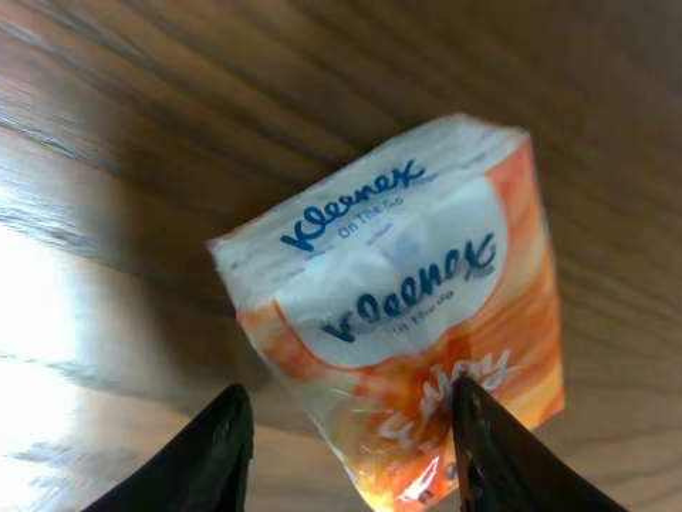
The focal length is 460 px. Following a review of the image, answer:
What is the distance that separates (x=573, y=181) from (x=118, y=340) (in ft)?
0.347

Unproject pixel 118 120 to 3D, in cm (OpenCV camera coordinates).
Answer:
(-3.4, -2.1, 7.0)

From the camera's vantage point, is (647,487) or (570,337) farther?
(647,487)

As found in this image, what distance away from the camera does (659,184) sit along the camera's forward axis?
122mm

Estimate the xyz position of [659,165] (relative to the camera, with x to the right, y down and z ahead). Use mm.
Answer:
(84, -24, 119)

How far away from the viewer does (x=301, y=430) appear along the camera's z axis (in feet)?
0.368

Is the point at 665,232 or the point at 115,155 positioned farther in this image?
the point at 665,232

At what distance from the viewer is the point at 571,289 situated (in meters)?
0.127

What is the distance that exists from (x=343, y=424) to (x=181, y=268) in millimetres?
40

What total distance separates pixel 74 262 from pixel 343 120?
5.2 cm

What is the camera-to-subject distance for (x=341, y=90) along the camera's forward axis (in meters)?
0.081

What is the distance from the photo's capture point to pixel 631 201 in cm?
12.1

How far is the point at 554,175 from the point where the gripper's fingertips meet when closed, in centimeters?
7.4

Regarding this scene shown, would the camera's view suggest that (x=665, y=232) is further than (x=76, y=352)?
Yes

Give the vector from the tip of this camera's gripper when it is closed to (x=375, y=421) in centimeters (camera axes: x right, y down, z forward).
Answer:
(0.6, -0.6, -1.5)

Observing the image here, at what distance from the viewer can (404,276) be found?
7.0 cm

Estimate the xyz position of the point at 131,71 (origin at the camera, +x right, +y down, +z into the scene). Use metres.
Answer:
(-0.031, -0.027, 0.068)

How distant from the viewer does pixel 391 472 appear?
0.086 meters

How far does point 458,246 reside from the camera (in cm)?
6.9

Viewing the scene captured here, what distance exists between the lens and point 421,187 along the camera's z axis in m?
0.069

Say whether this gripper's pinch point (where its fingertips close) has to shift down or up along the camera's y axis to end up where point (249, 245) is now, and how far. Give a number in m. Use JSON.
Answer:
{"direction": "up", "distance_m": 0.036}

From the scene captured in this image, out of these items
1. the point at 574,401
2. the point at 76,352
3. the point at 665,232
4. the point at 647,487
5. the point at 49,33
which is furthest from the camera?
the point at 647,487

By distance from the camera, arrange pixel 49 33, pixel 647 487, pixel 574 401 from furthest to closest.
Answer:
pixel 647 487, pixel 574 401, pixel 49 33

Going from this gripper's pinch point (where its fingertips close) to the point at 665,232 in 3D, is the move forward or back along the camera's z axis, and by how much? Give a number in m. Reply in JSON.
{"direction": "forward", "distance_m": 0.037}

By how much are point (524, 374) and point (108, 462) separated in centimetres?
8.7

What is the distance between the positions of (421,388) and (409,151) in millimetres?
40
